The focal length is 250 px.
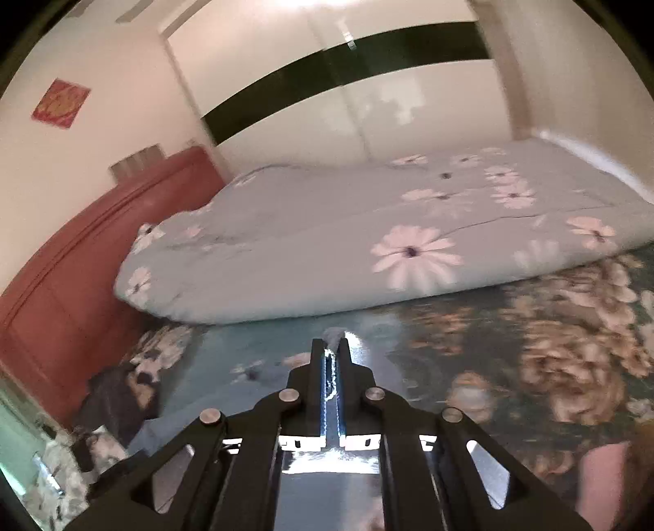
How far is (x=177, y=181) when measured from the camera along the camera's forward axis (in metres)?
1.203

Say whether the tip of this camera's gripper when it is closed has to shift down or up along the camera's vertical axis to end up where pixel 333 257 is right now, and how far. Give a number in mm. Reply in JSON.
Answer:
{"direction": "up", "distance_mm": 97}

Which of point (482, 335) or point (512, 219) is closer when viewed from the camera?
point (482, 335)

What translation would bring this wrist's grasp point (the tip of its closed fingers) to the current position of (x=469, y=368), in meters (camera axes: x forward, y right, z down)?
(0.199, 0.221, 0.097)

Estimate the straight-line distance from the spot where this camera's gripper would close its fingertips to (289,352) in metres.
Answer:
0.414

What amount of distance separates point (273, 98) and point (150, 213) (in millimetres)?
1065

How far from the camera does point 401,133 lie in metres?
1.304

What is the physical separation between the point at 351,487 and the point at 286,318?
16.71 inches

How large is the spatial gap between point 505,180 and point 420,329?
1.983 ft

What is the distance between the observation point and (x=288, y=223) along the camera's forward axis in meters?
0.935

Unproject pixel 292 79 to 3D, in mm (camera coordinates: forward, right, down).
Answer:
(1209, -213, -1295)

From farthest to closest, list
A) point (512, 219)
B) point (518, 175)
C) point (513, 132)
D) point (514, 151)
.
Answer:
point (513, 132)
point (514, 151)
point (518, 175)
point (512, 219)

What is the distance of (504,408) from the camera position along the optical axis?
9.84 inches

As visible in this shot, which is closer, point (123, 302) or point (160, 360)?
point (160, 360)

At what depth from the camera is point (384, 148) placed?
1398 mm

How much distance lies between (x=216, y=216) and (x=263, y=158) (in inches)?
32.83

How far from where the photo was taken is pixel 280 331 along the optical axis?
58.3cm

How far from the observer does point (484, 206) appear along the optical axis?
1.765 feet

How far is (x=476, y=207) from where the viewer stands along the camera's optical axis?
0.548 m

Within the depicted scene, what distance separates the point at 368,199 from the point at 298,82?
1.084 meters

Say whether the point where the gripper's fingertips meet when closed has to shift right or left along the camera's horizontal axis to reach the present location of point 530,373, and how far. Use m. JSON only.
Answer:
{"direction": "right", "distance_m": 0.303}

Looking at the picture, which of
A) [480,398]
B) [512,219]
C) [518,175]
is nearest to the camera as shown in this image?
[480,398]

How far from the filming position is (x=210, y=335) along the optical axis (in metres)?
0.683

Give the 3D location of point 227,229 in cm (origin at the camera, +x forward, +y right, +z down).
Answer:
(97.5, -41.0, -21.8)

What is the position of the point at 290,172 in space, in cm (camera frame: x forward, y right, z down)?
(135.7, -20.3, -63.7)

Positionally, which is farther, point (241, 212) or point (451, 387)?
point (241, 212)

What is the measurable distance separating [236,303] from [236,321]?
53mm
